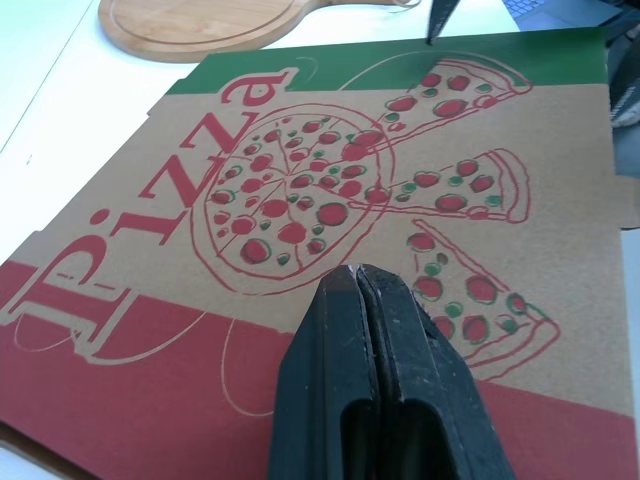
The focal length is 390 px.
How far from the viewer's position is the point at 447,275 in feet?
0.35

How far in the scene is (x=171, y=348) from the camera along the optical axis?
0.359 ft

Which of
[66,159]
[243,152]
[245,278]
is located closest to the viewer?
[245,278]

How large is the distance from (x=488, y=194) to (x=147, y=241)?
11.7cm

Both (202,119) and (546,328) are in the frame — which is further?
(202,119)

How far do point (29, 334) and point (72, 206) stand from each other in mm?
84

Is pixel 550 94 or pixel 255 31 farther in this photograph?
pixel 255 31

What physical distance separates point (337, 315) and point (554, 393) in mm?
52

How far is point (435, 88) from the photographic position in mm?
163

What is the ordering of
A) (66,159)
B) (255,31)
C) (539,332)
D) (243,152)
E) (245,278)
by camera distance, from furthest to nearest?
(255,31)
(66,159)
(243,152)
(245,278)
(539,332)

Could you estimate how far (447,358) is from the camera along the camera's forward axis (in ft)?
0.21

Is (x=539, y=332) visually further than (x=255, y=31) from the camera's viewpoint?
No

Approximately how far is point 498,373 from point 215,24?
0.35 metres

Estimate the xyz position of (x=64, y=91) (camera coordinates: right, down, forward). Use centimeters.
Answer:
(-20.2, -11.6, 30.5)

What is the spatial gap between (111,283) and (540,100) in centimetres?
16.3

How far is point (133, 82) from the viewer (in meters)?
0.30

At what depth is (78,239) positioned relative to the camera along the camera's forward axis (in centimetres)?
15.9

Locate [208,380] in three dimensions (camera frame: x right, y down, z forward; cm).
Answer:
(-2.9, 3.6, 10.0)

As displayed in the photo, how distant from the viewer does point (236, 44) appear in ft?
1.03

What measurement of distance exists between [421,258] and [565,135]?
6.7cm

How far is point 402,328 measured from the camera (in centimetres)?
6.8

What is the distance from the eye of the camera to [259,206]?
0.14 m

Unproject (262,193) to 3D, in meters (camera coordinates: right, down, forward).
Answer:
(-0.022, -0.017, 0.148)
